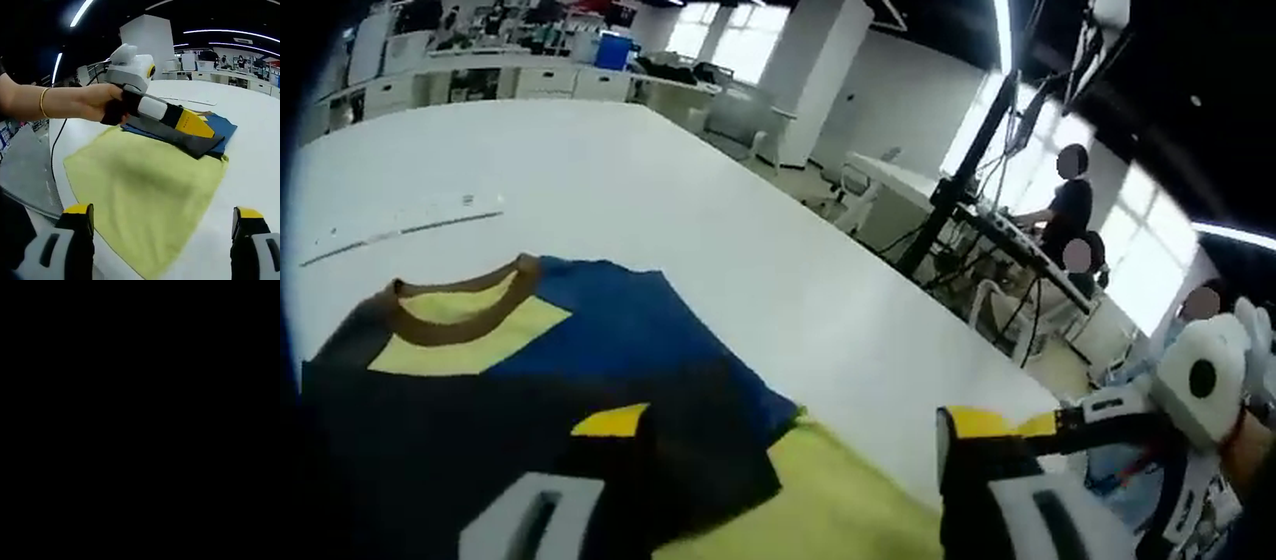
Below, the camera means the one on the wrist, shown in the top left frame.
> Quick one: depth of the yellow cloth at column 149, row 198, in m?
Roughly 0.175 metres.
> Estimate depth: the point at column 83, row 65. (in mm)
That's 4921 millimetres.
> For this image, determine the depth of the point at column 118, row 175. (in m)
0.231 metres from the camera.
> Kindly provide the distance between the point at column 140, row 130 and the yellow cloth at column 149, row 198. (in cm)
Around 20.7 centimetres, point to point.
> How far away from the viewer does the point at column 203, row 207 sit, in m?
Depth: 0.137 metres.
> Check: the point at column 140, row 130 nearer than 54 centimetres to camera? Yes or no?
yes
